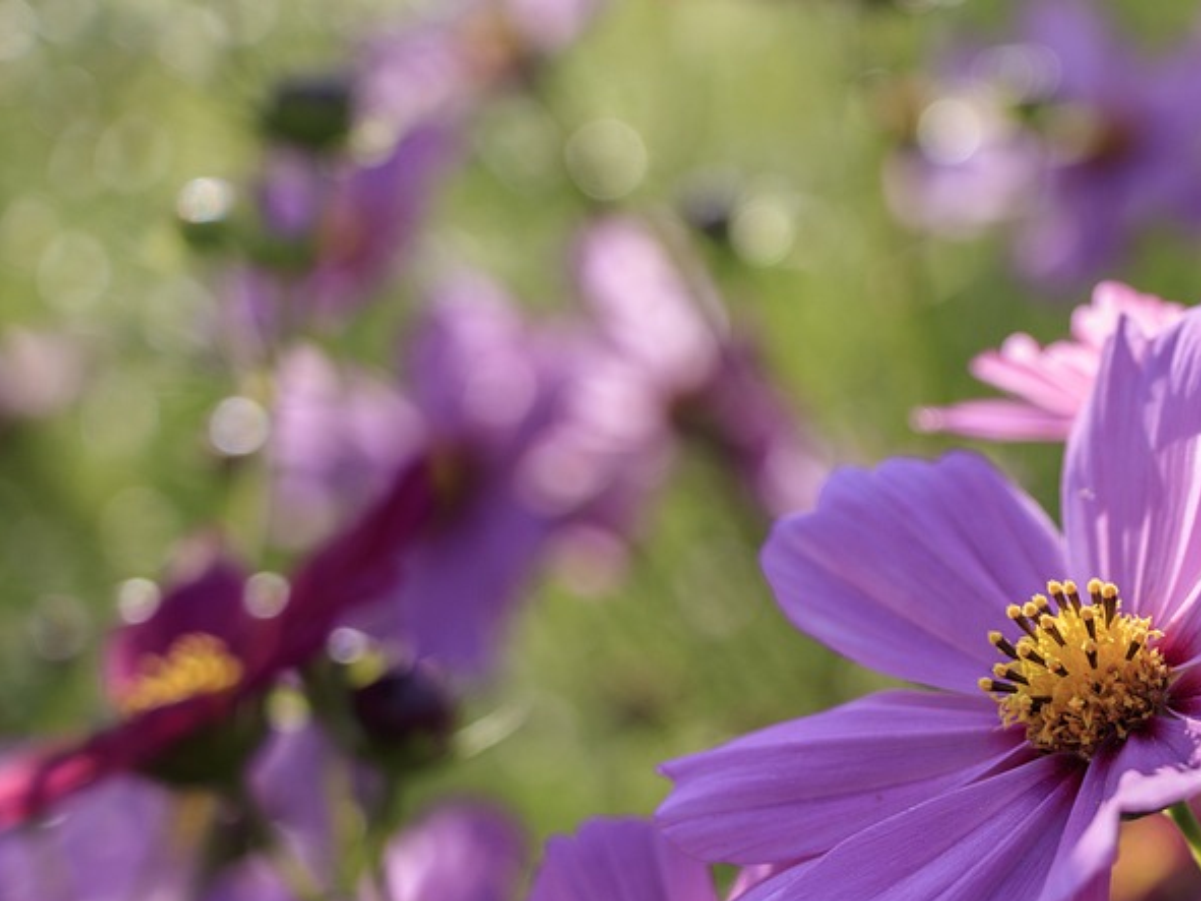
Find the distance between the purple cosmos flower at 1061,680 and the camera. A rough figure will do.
Roughly 0.27 m
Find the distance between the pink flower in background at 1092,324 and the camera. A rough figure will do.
Roughly 0.29 m
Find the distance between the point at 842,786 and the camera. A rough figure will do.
Roughly 0.27 m
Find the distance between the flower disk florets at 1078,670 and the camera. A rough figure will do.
Roughly 0.27 m
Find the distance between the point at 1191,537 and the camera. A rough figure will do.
Roughly 0.27 m
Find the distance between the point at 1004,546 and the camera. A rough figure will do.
Roughly 0.28 m
